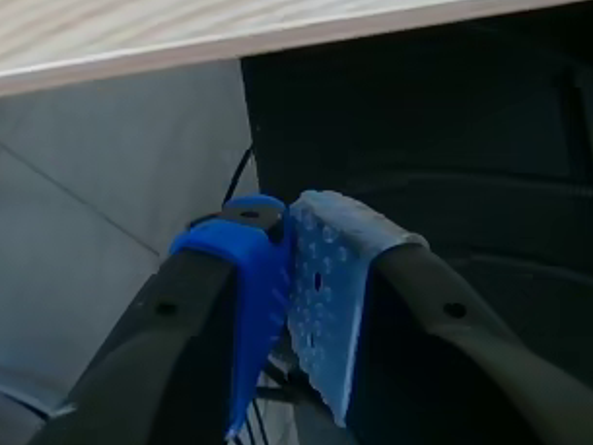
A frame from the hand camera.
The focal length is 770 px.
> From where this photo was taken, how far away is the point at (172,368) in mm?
79 mm
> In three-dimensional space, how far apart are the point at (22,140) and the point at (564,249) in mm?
663 mm
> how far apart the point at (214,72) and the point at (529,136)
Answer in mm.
542 mm
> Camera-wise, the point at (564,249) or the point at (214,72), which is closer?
the point at (564,249)
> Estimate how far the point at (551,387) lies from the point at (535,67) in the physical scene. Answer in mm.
333 mm
